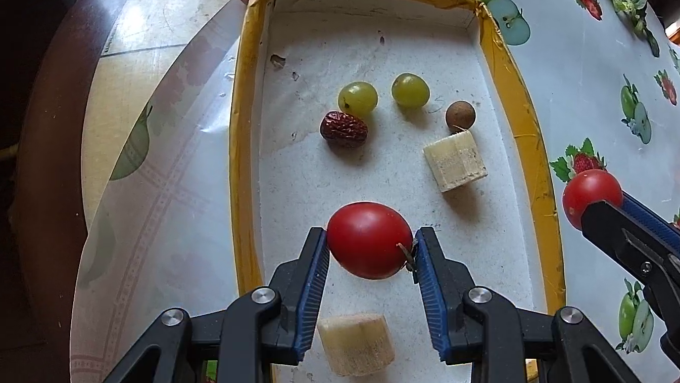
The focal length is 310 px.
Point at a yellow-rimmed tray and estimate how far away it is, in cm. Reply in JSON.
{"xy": [339, 26], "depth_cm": 23.2}
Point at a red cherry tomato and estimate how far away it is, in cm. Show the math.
Location: (365, 233)
Opposite edges: (328, 223), (403, 253)
Span in pixels = sqrt((403 - 328)^2 + (253 - 223)^2) = 81 px
Actual span: about 3.0 cm
Distance from the camera = focal length * actual span / span in pixels = 310 * 3.0 / 81 = 11.5 cm
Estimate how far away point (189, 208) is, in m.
0.170
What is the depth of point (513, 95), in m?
0.218
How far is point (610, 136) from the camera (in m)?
0.281
